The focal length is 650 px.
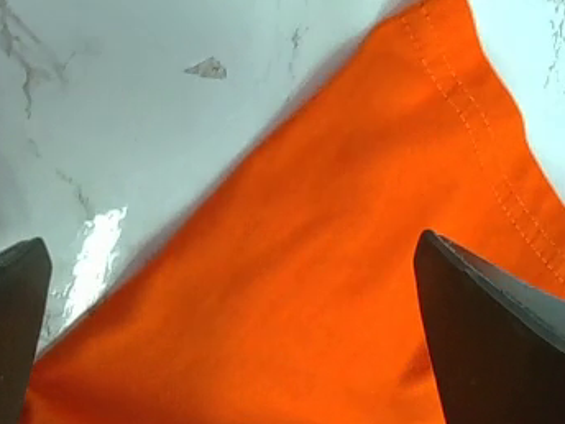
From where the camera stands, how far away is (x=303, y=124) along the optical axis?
0.186 m

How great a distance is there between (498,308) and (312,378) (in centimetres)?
12.2

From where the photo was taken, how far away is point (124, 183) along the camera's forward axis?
165mm

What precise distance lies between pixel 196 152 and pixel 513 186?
12.3 centimetres

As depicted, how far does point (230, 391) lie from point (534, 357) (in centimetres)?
12.4

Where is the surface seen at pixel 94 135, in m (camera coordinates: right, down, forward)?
(-0.047, -0.019, 0.157)

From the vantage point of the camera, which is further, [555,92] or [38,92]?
[555,92]

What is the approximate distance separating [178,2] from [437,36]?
83mm

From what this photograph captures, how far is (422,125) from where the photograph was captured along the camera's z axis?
20.7 cm

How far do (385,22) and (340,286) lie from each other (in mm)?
84

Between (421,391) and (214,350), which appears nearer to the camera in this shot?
(214,350)

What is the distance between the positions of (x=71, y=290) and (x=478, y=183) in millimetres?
141

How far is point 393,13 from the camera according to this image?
19.0 cm

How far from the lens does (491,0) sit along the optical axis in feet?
0.680

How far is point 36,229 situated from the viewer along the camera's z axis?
0.518 feet

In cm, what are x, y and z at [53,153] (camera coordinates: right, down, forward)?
(-5.6, -1.4, 15.3)

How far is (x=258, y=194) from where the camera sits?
18.7 centimetres

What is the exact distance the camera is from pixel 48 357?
0.558ft

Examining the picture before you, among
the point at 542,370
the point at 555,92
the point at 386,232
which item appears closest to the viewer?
the point at 542,370

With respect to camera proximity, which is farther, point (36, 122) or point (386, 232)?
point (386, 232)

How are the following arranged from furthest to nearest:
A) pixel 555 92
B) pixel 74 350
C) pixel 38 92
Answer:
pixel 555 92
pixel 74 350
pixel 38 92

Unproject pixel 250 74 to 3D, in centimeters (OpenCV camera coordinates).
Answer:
(-0.9, -3.7, 17.3)

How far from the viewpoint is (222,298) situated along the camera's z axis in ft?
0.628
